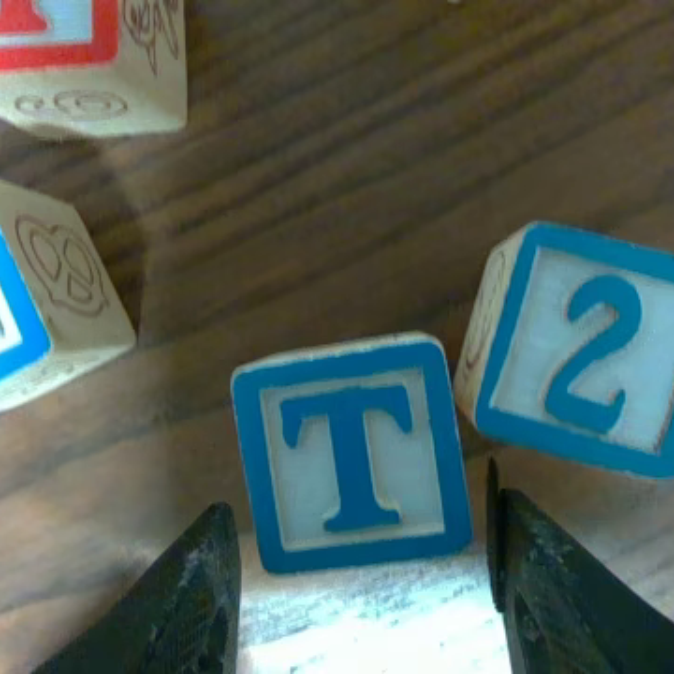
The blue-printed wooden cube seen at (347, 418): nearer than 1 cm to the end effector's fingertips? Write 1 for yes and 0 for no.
0
